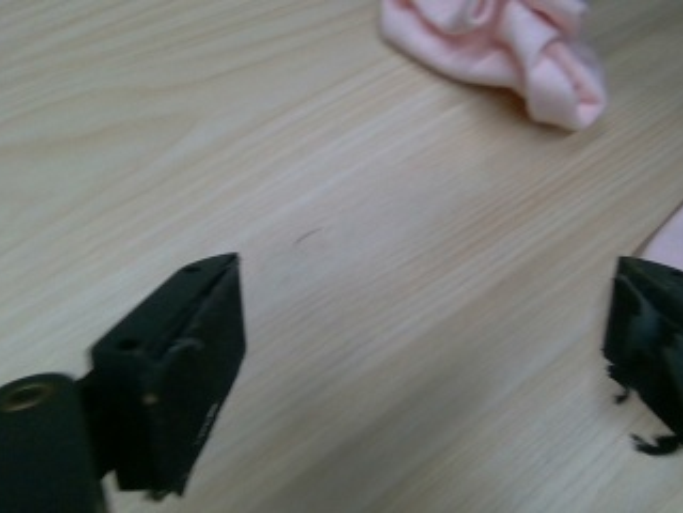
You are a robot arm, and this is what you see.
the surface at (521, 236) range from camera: 5.8 in
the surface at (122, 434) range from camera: 2.7 in
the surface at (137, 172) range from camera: 6.0 in
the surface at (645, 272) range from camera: 3.1 in
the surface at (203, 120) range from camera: 6.3 in
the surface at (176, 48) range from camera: 6.8 in
